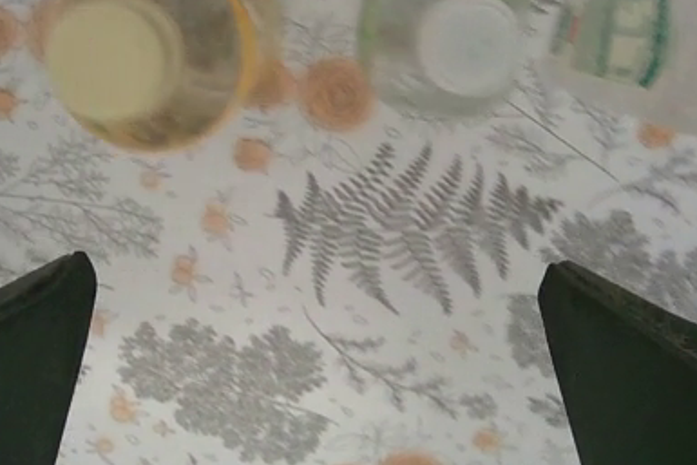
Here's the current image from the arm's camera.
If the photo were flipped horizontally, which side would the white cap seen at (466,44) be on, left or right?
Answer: Left
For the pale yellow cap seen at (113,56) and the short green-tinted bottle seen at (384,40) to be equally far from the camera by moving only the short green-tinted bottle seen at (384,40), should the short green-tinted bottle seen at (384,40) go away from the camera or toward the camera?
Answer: Toward the camera
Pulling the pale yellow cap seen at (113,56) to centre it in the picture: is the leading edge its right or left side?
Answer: Right
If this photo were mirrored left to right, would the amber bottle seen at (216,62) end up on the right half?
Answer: Yes
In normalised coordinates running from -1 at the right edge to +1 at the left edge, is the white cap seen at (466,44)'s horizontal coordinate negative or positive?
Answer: Negative
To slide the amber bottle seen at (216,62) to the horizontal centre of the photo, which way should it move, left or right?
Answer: Right
